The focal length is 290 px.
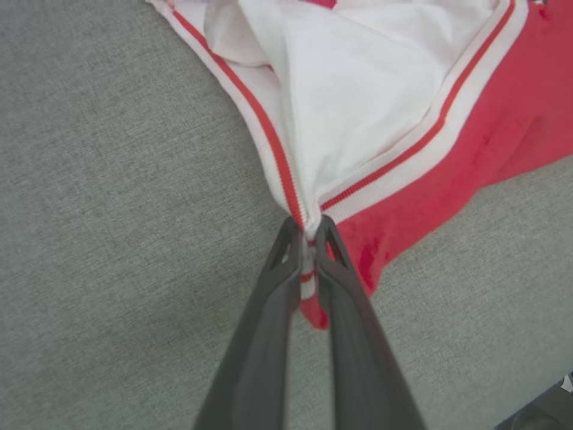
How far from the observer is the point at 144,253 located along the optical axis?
133 mm

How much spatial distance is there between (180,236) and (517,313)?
7.32 inches

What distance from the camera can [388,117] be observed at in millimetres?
126

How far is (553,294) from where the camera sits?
16.0 cm

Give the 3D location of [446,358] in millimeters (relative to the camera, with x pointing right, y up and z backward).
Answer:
(87, -78, -156)

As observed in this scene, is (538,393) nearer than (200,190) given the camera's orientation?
No

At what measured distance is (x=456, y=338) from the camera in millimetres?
155

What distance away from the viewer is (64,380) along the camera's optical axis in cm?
13.5

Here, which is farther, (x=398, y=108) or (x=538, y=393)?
(x=538, y=393)

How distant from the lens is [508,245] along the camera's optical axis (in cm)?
15.1

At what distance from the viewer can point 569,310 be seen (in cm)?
16.4

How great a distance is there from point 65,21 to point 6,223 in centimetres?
9.4

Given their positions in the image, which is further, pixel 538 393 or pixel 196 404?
pixel 538 393

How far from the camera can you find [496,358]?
0.527 feet

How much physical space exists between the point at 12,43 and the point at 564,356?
1.129 ft

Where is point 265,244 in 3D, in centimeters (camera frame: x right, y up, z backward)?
(-1.0, -1.4, -13.7)

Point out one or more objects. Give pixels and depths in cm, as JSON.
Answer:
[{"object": "garment", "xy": [369, 108], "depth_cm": 12.2}]

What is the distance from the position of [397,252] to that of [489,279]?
0.186 feet
